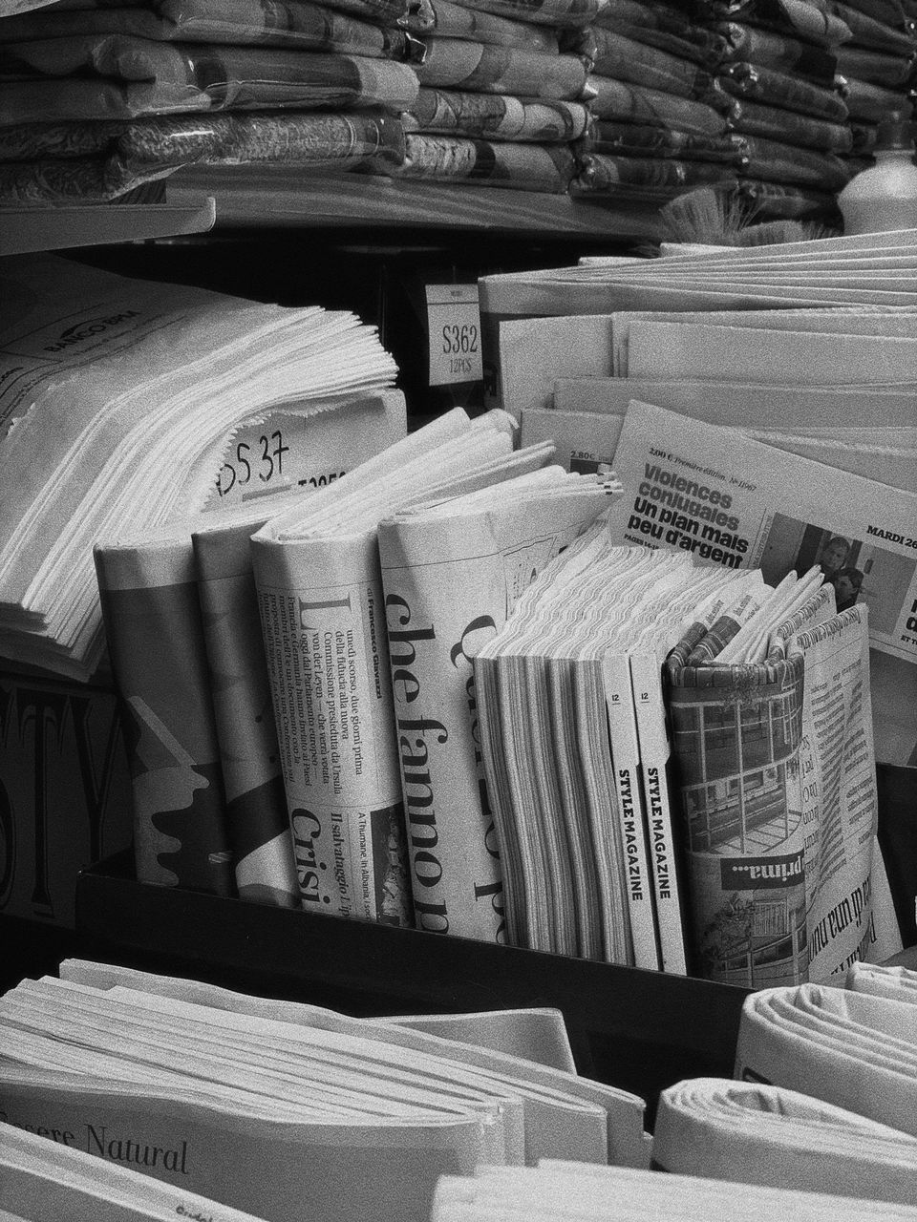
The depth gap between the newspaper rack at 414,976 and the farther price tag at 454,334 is 0.77 metres.
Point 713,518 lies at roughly 1.33 metres from the camera.
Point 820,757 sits 1.19 metres from the camera.
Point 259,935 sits 1.20 metres from the camera.
